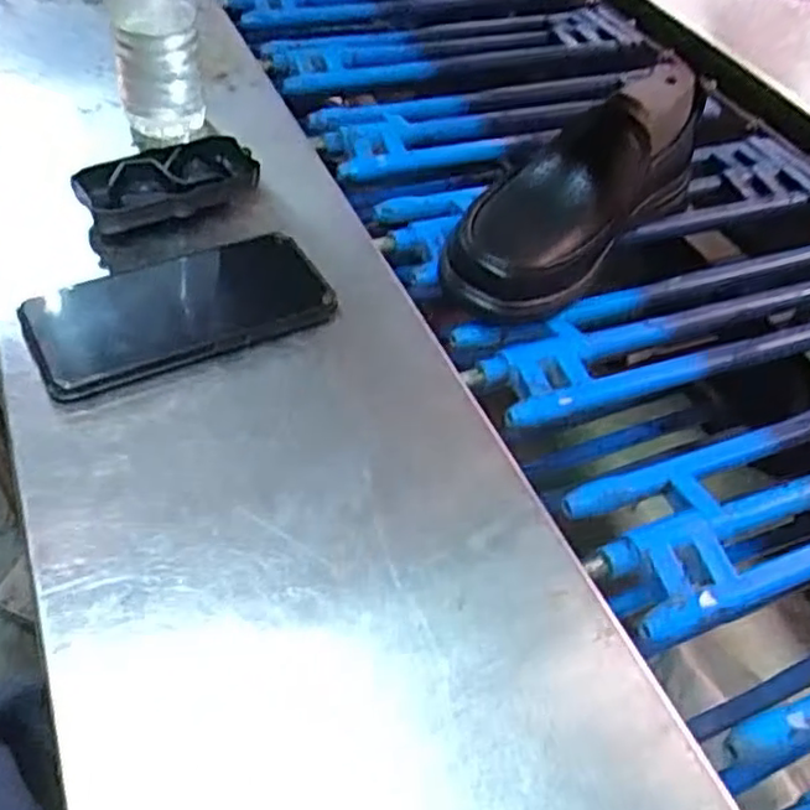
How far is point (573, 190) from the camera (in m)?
0.518
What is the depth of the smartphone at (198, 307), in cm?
44.6
